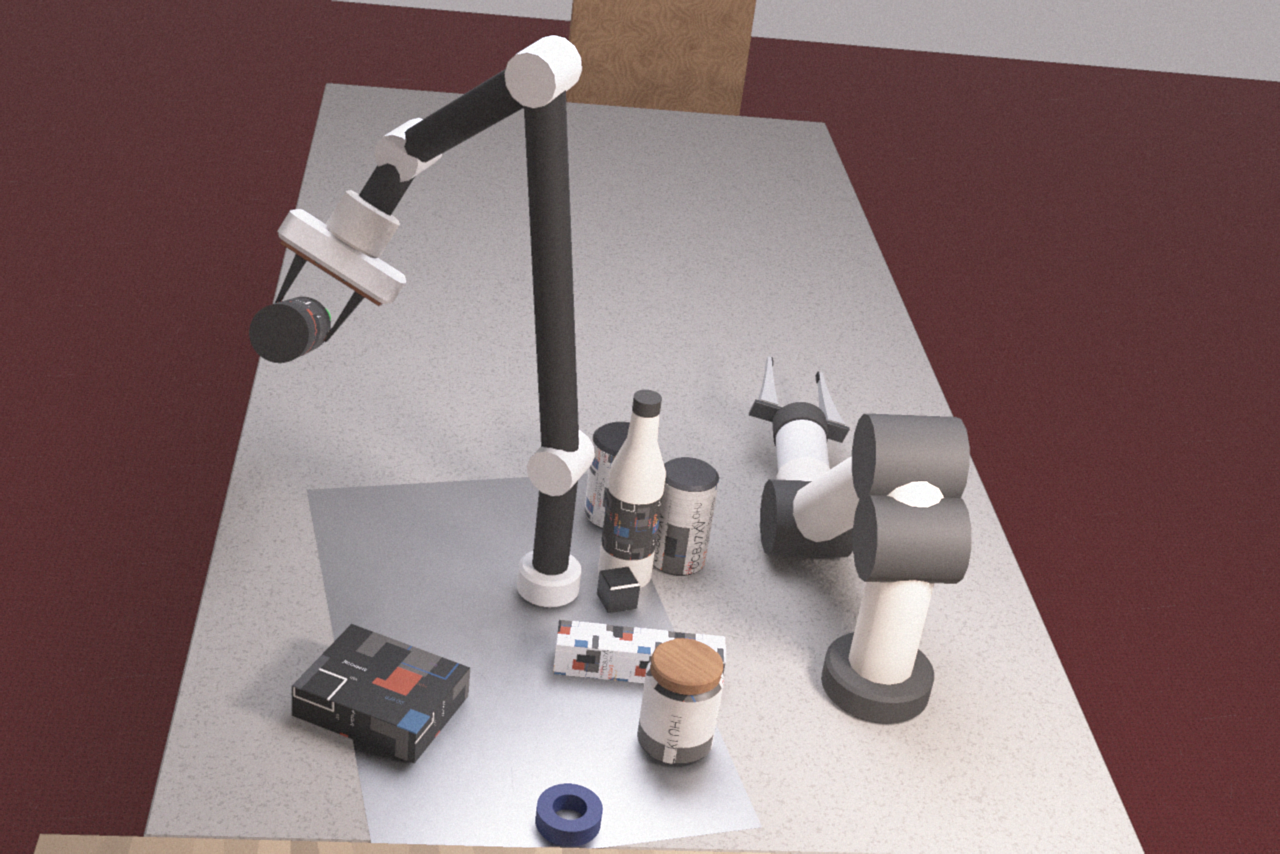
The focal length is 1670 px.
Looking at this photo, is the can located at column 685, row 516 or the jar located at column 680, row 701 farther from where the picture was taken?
the can

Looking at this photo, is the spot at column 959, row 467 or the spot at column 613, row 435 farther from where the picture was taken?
the spot at column 613, row 435

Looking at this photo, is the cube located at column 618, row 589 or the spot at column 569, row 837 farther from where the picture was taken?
the cube located at column 618, row 589

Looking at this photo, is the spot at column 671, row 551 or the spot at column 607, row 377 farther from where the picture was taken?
the spot at column 607, row 377

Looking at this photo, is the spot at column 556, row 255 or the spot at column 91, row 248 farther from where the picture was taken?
the spot at column 91, row 248

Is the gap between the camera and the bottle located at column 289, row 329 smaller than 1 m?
no

